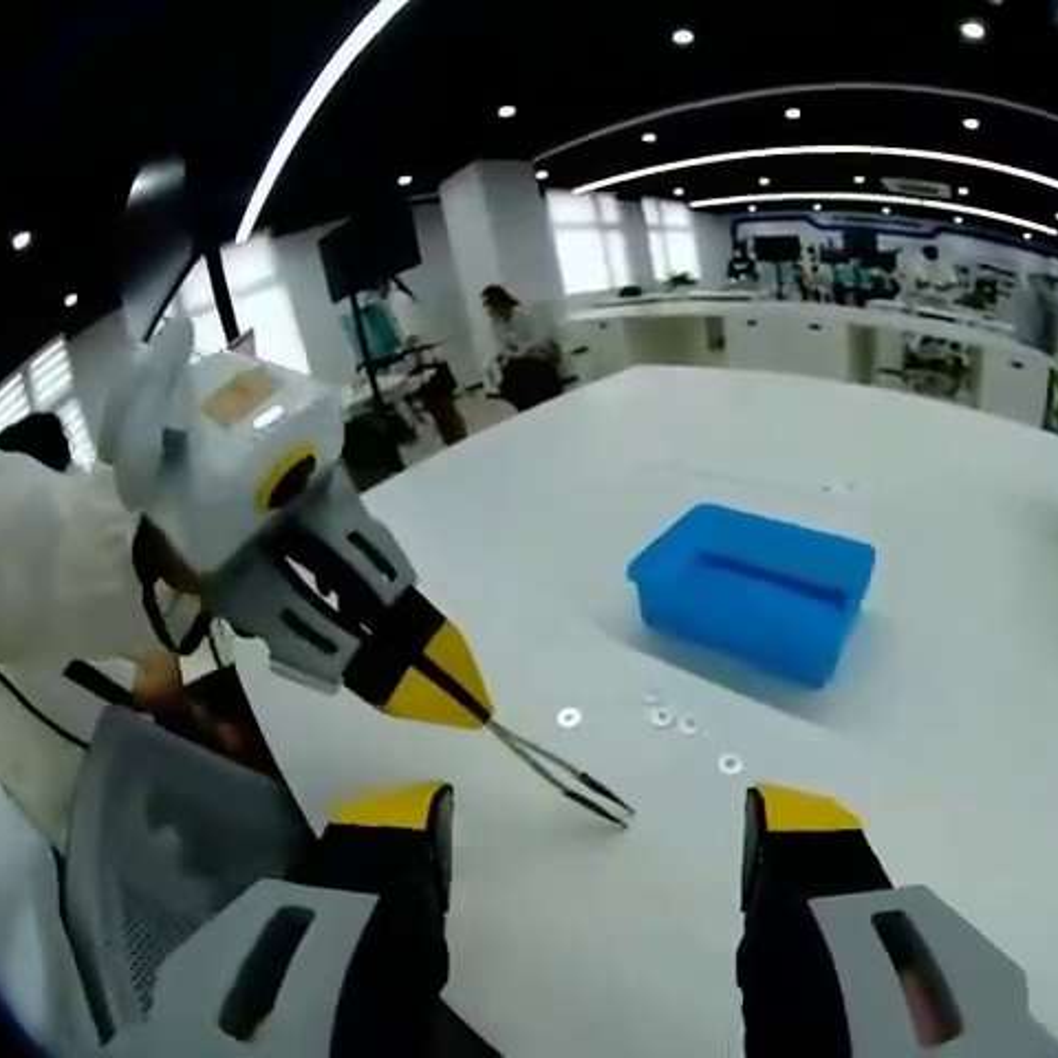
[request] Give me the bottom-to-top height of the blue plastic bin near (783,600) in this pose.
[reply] Approx. 1.8 inches
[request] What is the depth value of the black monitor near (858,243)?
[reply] Approx. 137.2 inches
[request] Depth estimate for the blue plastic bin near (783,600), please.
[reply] Approx. 14.0 inches
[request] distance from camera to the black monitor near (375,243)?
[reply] Approx. 53.0 inches
